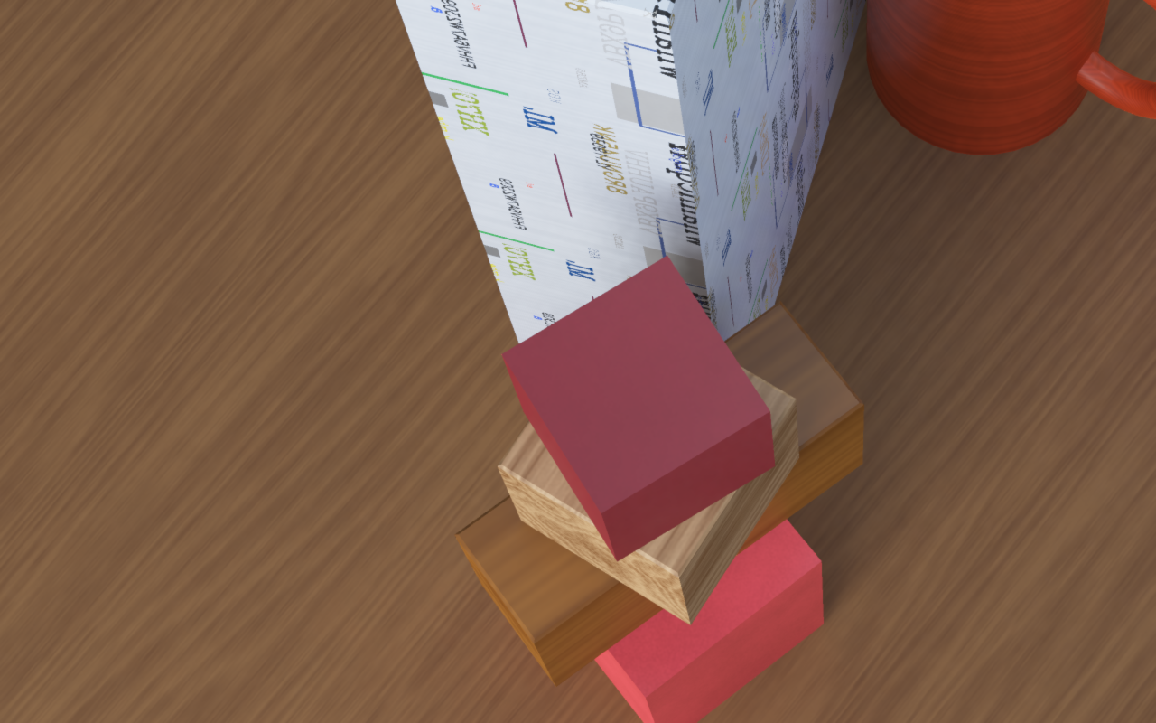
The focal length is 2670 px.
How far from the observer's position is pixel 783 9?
621 mm

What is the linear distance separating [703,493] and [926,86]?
216 mm

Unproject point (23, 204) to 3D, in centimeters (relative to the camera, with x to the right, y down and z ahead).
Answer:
(-16.4, -4.6, 78.8)

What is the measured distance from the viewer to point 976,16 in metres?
0.681

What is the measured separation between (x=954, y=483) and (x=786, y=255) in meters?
0.080

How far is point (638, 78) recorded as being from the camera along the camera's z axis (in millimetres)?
511

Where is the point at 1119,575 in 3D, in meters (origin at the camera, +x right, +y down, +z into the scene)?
(0.147, 0.058, 0.723)

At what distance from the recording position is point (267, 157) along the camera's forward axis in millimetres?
786

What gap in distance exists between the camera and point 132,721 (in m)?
0.736

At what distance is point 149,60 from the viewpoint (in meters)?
0.799

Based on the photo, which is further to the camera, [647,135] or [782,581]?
[782,581]

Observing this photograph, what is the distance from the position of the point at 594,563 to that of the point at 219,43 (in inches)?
10.30

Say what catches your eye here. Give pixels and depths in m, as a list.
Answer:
- block (642, 408): 0.533 m

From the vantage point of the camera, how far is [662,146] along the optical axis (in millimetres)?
541

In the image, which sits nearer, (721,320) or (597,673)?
(721,320)

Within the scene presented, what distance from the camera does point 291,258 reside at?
77.5 cm

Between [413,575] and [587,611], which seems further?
[413,575]

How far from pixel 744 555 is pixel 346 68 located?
8.56 inches
